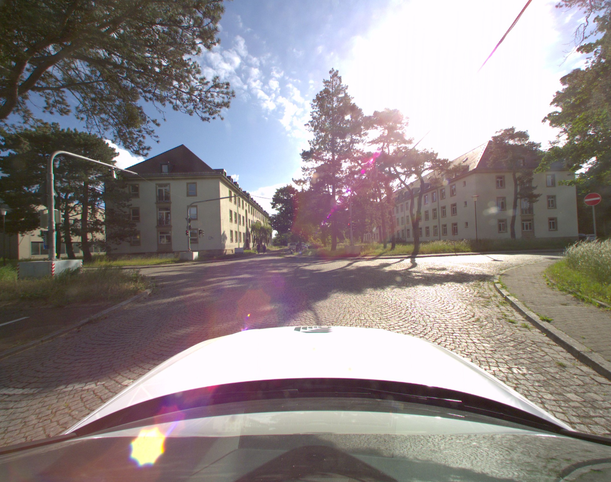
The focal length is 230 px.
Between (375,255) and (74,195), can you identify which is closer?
(375,255)

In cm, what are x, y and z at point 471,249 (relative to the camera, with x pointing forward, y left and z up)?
(2266, -1601, -93)

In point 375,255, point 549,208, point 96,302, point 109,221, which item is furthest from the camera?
point 549,208

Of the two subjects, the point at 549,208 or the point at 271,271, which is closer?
the point at 271,271

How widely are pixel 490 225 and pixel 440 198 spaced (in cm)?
1119

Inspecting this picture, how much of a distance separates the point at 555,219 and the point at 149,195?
209 feet

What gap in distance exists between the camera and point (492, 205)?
36233 mm

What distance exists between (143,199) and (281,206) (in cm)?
2354

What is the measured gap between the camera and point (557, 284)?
633 cm

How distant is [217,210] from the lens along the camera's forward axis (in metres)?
34.2

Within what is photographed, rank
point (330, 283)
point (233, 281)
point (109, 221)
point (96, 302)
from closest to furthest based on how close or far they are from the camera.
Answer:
point (96, 302)
point (330, 283)
point (233, 281)
point (109, 221)

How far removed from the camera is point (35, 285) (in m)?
8.63

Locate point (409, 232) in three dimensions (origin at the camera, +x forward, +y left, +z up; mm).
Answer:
(59537, -25841, 1953)

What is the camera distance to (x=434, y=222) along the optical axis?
4801cm

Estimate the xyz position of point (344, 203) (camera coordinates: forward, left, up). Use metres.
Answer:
(27.31, -4.10, 4.21)

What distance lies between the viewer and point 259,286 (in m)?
8.31

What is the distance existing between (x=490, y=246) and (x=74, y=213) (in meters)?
44.8

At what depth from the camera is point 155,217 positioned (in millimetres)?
33766

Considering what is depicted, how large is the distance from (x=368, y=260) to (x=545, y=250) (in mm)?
17362

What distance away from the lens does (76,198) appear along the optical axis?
83.6 ft

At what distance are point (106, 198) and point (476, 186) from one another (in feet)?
168

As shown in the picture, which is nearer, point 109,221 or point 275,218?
point 109,221

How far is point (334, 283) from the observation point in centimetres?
847
